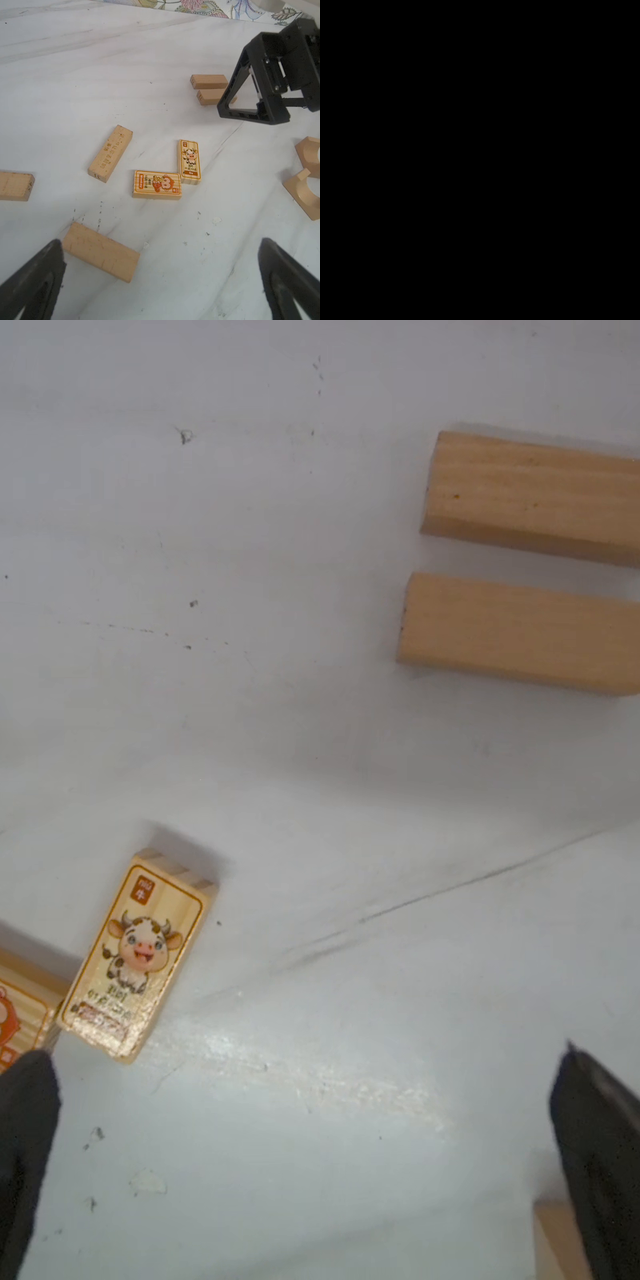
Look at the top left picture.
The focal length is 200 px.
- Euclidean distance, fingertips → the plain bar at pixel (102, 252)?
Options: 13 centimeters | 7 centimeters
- 13 centimeters
